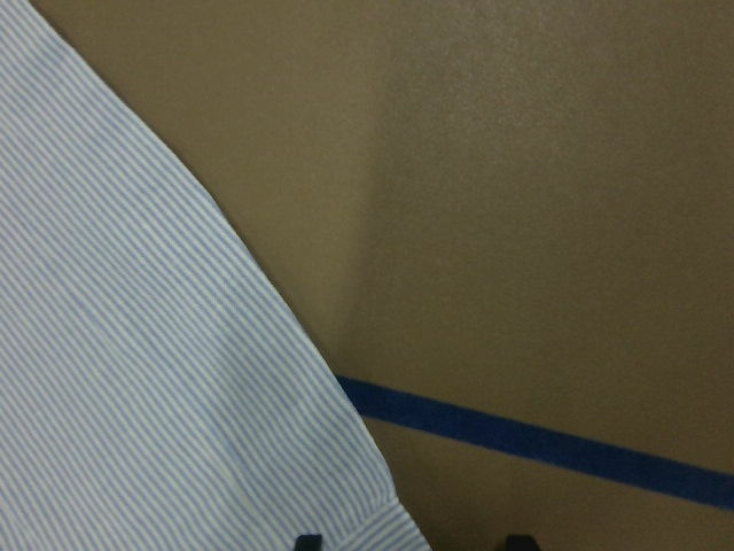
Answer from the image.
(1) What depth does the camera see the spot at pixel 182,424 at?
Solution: 15.8 centimeters
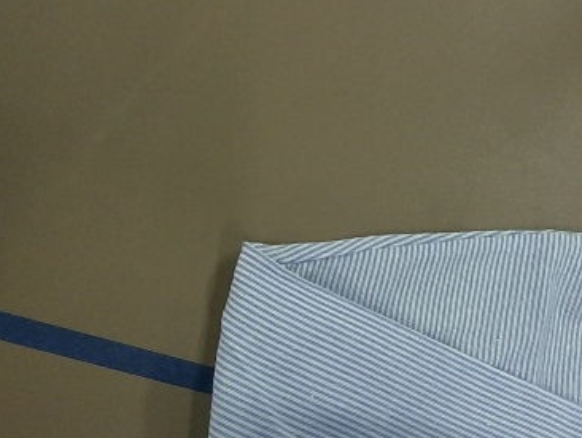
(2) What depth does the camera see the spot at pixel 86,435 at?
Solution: 28.2 centimeters
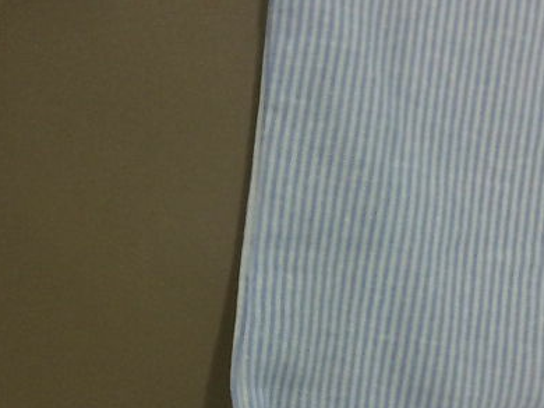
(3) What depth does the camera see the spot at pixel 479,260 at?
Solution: 16.8 centimeters
